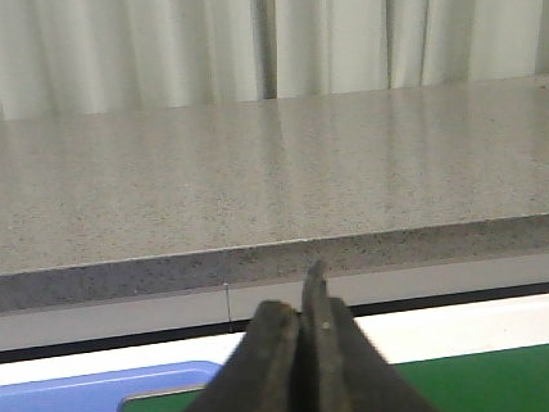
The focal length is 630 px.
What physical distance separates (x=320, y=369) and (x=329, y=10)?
109.0cm

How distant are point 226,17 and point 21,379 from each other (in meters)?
0.726

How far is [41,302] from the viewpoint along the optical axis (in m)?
0.587

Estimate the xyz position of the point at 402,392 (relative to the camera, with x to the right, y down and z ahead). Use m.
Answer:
(0.016, 0.023, 0.079)

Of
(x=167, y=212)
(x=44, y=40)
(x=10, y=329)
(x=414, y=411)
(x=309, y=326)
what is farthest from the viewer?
(x=44, y=40)

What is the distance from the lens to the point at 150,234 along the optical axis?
62.8 cm

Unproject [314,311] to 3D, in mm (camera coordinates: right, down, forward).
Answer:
(7, 17, 105)

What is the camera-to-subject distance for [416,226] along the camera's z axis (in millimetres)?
599

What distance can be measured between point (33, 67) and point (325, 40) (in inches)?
19.80

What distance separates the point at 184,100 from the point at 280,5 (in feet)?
0.781

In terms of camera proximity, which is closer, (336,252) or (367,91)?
(336,252)

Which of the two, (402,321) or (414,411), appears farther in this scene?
(402,321)

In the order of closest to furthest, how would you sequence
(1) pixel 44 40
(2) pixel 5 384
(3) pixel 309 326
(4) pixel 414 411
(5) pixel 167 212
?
(4) pixel 414 411, (3) pixel 309 326, (2) pixel 5 384, (5) pixel 167 212, (1) pixel 44 40

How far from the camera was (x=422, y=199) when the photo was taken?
65.7 centimetres

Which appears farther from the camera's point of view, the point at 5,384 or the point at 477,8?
the point at 477,8

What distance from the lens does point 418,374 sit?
0.443 m

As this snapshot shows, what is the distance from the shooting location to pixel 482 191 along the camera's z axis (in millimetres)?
669

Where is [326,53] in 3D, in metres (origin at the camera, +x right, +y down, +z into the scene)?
(0.094, -0.277, 1.139)

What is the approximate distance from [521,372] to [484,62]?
887 mm

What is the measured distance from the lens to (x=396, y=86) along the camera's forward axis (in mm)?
1198

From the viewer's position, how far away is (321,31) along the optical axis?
3.696 ft

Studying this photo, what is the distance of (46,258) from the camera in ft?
1.950

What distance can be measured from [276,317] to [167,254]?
492 mm
